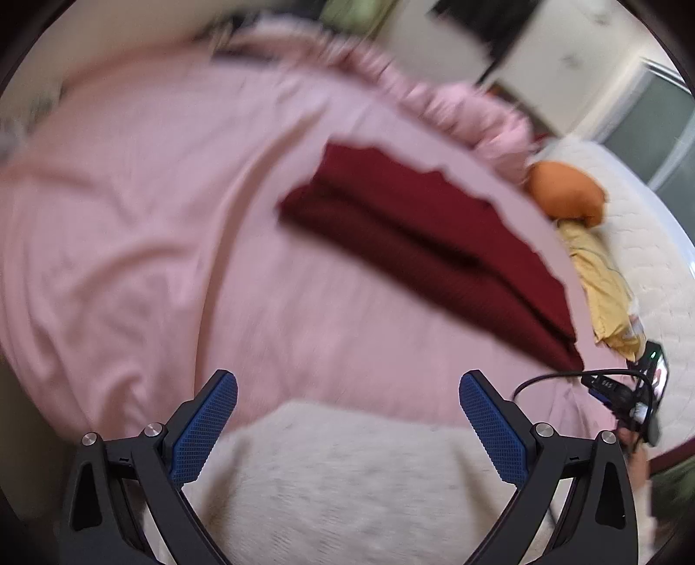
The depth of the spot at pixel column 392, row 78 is 27.9 inches.
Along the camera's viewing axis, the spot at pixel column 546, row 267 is 17.6 inches out.
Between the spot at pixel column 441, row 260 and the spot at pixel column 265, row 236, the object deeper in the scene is the spot at pixel column 441, row 260.
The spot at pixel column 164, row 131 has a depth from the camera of 10.7 inches.
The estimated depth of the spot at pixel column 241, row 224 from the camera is 9.4 inches.
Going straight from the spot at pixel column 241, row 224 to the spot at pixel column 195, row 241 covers 2.1 inches.
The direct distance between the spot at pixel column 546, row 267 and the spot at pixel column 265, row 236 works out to 21.2 inches.
